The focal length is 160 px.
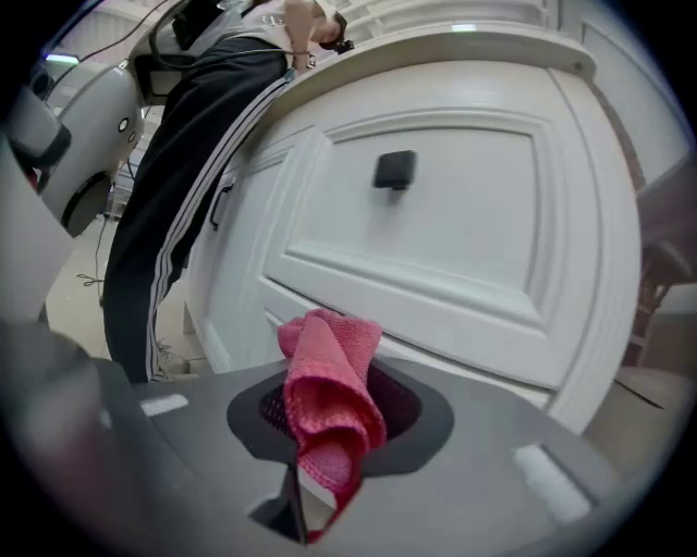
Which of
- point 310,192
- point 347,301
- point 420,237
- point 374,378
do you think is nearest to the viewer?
point 374,378

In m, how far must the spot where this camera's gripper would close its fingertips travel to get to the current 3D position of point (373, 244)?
0.08

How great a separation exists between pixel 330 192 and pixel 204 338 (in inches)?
17.96

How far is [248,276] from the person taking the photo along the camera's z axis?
0.699 ft

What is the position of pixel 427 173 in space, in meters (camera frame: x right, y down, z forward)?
(0.061, -0.079, 0.109)

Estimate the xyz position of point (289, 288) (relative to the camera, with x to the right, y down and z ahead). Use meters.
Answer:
(-0.064, 0.015, 0.170)

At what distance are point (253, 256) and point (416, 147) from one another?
232mm

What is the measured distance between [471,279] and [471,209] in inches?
1.87

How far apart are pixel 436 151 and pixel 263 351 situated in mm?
275

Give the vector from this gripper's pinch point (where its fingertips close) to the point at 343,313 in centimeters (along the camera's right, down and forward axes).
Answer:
(0.3, -2.1, 2.5)

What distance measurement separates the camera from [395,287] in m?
0.11

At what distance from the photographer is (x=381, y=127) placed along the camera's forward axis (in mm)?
130

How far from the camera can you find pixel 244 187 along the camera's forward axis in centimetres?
28.4

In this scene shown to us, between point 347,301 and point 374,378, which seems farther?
point 347,301

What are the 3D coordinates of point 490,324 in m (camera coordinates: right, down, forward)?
(0.086, 0.030, 0.079)

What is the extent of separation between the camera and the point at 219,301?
0.28m

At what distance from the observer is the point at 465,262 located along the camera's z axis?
0.09 metres

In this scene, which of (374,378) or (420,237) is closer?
(374,378)

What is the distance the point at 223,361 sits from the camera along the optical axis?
24.7cm

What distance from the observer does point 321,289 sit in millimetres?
144

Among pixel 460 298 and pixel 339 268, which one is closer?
pixel 460 298

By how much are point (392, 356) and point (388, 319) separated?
27 mm

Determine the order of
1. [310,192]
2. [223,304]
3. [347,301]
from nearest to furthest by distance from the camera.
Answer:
[347,301] → [310,192] → [223,304]

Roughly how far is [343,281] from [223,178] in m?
0.58

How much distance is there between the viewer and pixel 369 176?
13.5cm

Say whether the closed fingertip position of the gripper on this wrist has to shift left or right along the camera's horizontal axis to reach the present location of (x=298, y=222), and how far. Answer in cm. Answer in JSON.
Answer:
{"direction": "left", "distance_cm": 4.7}

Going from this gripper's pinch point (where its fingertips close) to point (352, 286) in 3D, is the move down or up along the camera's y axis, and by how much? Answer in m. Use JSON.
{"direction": "up", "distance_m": 0.044}
